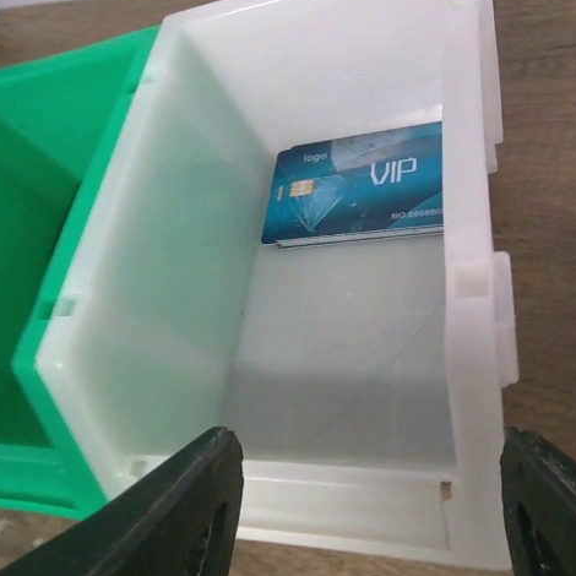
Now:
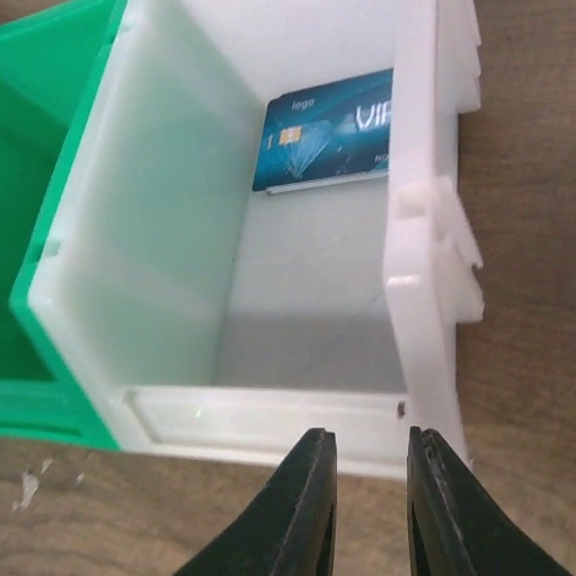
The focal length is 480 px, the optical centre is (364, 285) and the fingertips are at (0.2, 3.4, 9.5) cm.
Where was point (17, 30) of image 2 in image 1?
[25, 72]
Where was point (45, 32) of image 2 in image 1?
[57, 77]
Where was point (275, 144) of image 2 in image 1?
[285, 195]
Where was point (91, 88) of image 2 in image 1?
[110, 137]
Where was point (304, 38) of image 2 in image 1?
[319, 96]
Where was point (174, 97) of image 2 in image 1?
[191, 147]
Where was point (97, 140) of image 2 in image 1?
[117, 191]
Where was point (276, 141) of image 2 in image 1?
[287, 193]
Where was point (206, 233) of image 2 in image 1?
[212, 288]
